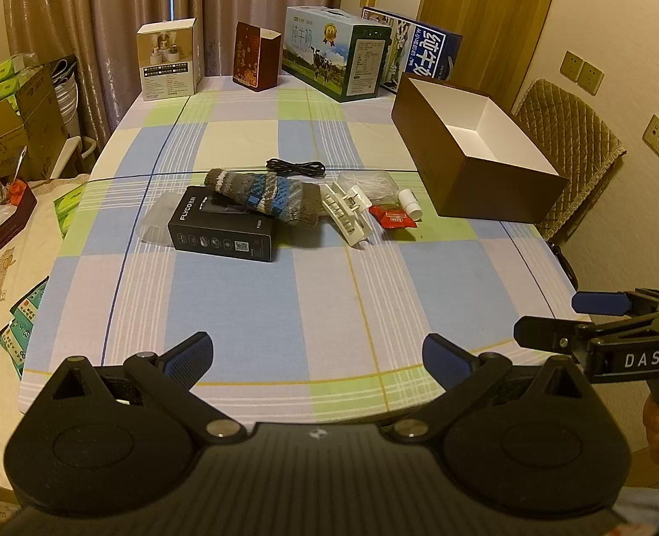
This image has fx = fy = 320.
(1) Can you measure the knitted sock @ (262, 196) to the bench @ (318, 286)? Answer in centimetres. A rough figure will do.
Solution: 12
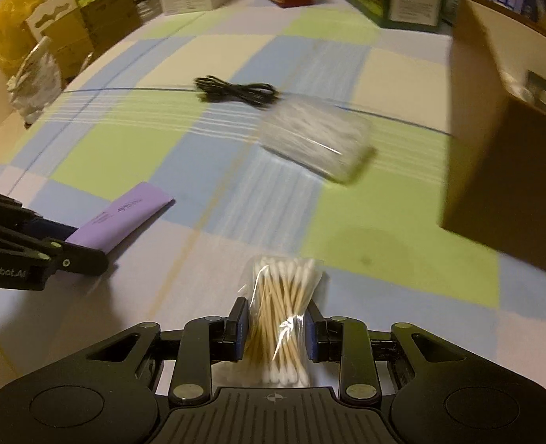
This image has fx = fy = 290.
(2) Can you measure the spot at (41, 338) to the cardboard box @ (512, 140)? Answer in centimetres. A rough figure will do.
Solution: 33
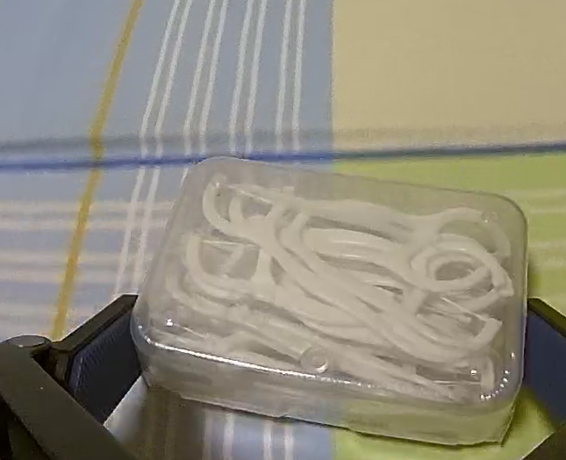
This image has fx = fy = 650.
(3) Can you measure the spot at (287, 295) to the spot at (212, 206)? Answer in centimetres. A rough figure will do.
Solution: 3
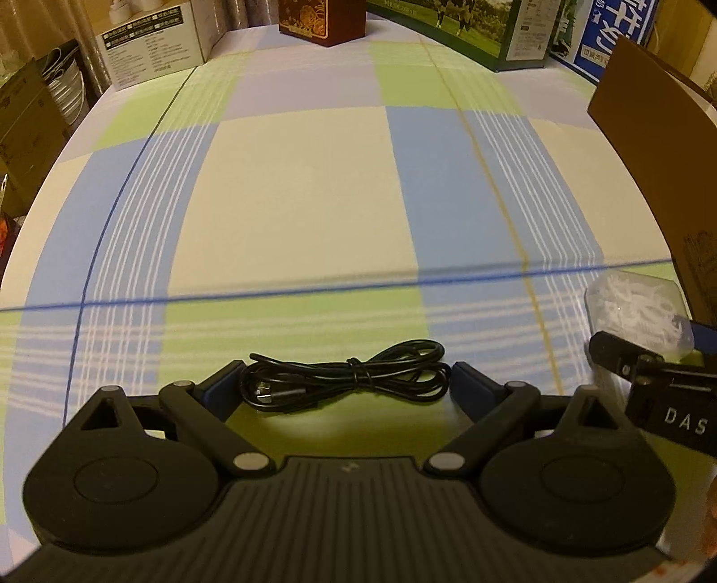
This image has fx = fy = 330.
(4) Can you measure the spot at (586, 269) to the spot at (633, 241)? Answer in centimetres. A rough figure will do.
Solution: 8
